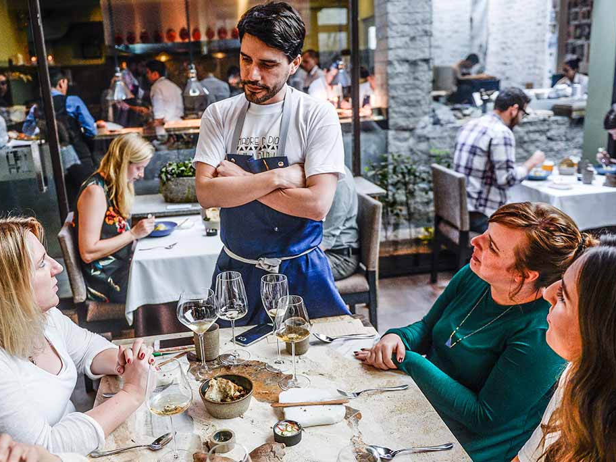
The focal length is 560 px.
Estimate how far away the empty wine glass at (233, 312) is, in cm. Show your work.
Edge pixels: (229, 271), (236, 364)
True size ~ 27.7 cm
Size in the image = sqrt((236 - 229)**2 + (364 - 271)**2) = 93 px
Distance = focal length * true size / size in the image = 560 * 27.7 / 93 = 166.8 cm
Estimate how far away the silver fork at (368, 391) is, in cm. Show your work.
Edge pixels: (338, 393), (409, 387)
True size ~ 19.0 cm
Size in the image = sqrt((409 - 338)**2 + (393 - 387)**2) = 71 px
Distance = focal length * true size / size in the image = 560 * 19.0 / 71 = 149.9 cm
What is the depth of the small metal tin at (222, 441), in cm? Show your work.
Edge pixels: (210, 440), (235, 440)
True size ~ 5.8 cm
Size in the image = 235 - 210 = 25 px
Distance = focal length * true size / size in the image = 560 * 5.8 / 25 = 129.9 cm
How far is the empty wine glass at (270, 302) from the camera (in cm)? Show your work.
Edge pixels: (273, 273), (273, 363)
True size ~ 27.0 cm
Size in the image = 363 - 273 = 90 px
Distance = focal length * true size / size in the image = 560 * 27.0 / 90 = 168.0 cm
